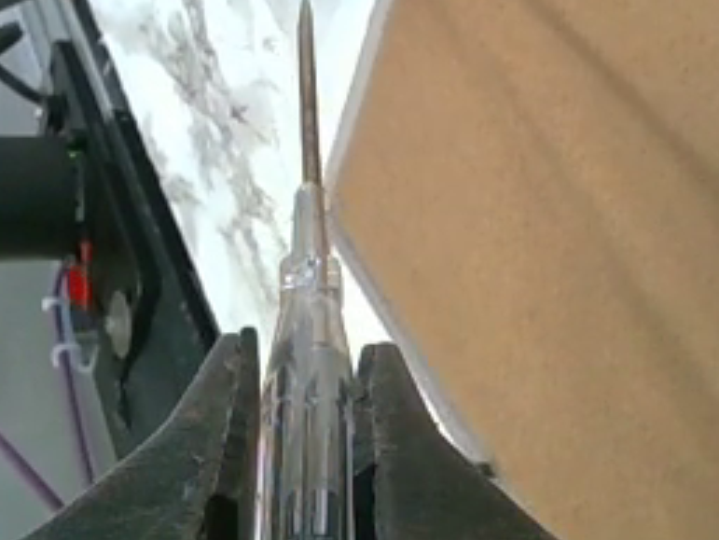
(1) Check whether the distance from the camera to the surface at (616, 334) is below 13 centimeters.
Solution: No
(2) For this image, determine the depth of the surface at (549, 334). A rough figure will do. Reply in plain English.
Solution: 20 centimeters or so.
(3) So which is further, the surface at (474, 446) or the surface at (353, 412)? Reply in plain English.
Solution: The more distant is the surface at (474, 446).
(4) I'd like the distance from the camera to the surface at (591, 521). A rough figure will do. Reply in plain English.
Solution: Looks like 20 centimeters.
(5) What's the z-distance of the surface at (407, 79) from the camera? A rough figure will do. Reply in plain English.
Solution: It's 24 centimeters away.
(6) Where along the depth axis is the surface at (421, 505), counting from the camera? A rough figure will do. Reply in plain English.
Solution: 9 centimeters, roughly.
(7) What is the Euclidean distance between the surface at (591, 521) and the surface at (616, 334)? A rough figure will do. Reply in plain English.
Solution: approx 4 centimeters
